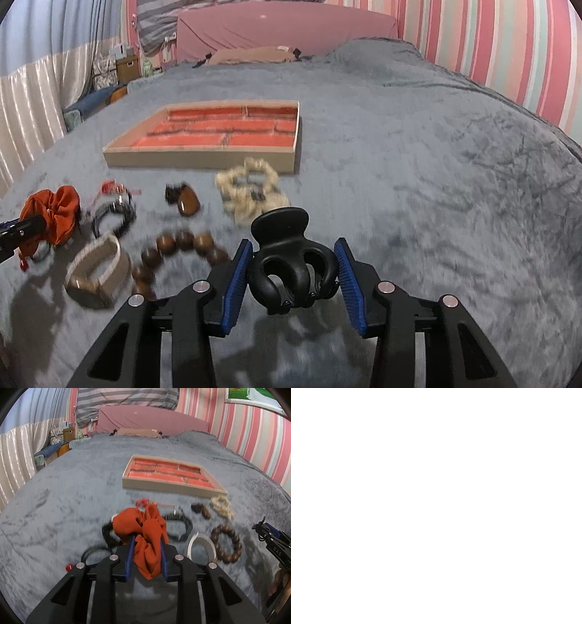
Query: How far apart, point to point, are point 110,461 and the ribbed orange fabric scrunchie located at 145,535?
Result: roughly 17.7 inches
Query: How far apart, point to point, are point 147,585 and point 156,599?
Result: roughly 0.9 inches
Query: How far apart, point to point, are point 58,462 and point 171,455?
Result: roughly 27.4 inches
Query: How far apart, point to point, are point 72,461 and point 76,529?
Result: roughly 17.8 inches
